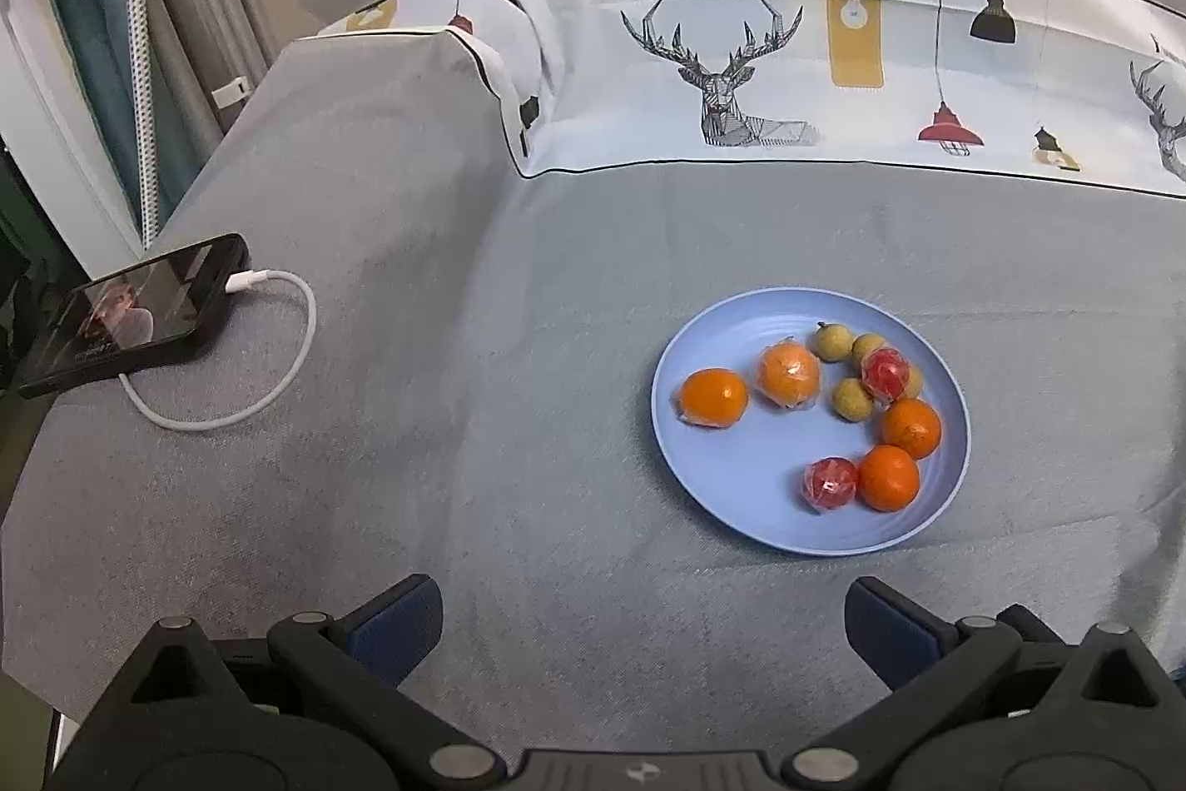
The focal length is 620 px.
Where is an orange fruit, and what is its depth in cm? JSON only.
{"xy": [890, 479], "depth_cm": 33.0}
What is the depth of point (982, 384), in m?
0.395
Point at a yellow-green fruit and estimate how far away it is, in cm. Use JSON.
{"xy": [853, 404], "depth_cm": 36.9}
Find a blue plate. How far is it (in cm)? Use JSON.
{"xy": [741, 471], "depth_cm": 36.2}
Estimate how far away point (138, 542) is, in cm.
18.5
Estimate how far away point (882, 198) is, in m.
0.515
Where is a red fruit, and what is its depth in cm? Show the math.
Location: (830, 479)
Opposite edges: (830, 457), (830, 509)
Size in pixels = 509 − 457 = 52 px
Actual size ≈ 2.9 cm
Depth = focal length × actual size ÷ size in pixels = 620 × 2.9 ÷ 52 = 34.6 cm
